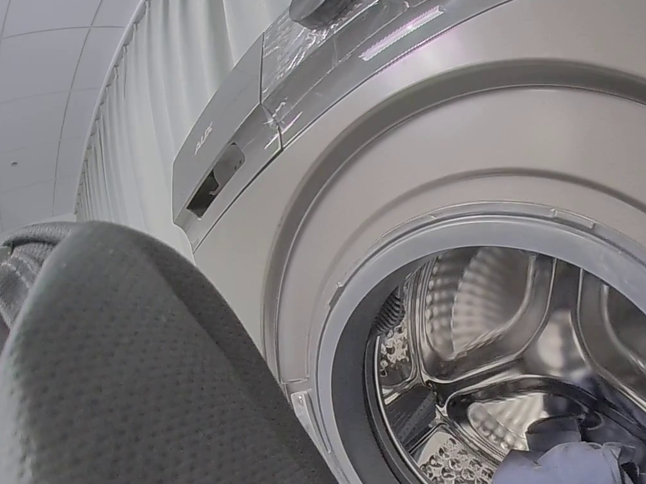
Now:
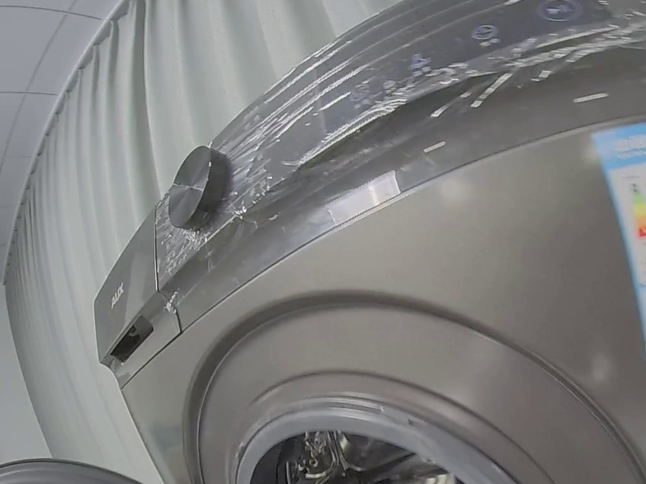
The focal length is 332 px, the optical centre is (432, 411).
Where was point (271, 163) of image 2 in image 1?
out of view
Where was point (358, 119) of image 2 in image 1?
out of view
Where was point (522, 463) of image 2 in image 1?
out of view
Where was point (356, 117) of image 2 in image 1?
out of view
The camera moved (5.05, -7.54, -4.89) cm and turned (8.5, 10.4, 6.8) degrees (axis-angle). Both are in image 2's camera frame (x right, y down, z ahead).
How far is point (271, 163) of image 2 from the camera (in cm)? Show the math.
Match in image 1: out of view, so can't triangulate
Depth ≈ 15.4 cm
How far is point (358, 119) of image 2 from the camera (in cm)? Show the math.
Match in image 1: out of view, so can't triangulate
Depth ≈ 13.1 cm
